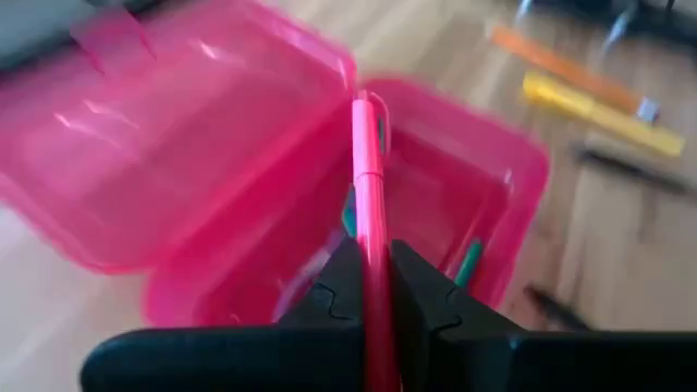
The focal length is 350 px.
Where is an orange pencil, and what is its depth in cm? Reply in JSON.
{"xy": [606, 88], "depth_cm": 33.1}
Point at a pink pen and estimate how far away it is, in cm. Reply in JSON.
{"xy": [381, 366], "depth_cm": 7.5}
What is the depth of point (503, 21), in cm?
38.5
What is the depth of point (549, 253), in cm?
22.2
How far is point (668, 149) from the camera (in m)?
0.289
